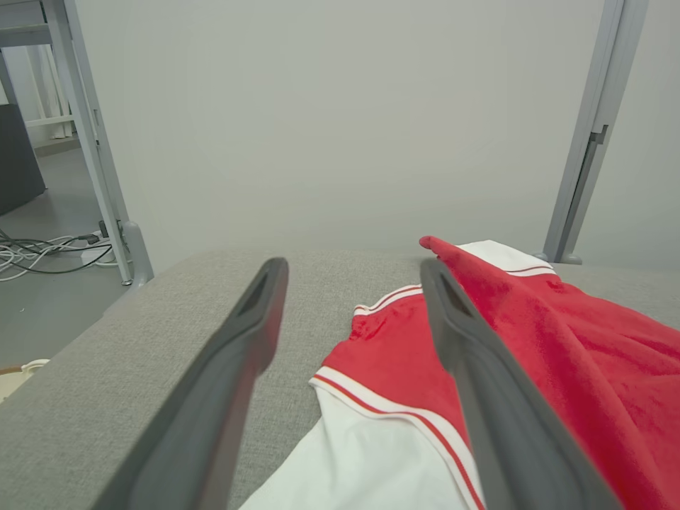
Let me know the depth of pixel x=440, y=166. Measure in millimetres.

Approximately 658 millimeters.

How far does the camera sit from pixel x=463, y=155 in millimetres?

Approximately 640 millimeters.

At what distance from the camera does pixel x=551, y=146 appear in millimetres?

Approximately 599 millimeters.

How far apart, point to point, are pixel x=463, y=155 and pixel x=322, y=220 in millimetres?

Approximately 323 millimeters.

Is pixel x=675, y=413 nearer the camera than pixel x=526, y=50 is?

Yes.

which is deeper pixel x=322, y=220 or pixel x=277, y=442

Pixel x=322, y=220.

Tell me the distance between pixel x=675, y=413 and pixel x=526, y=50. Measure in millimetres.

Approximately 569 millimeters.

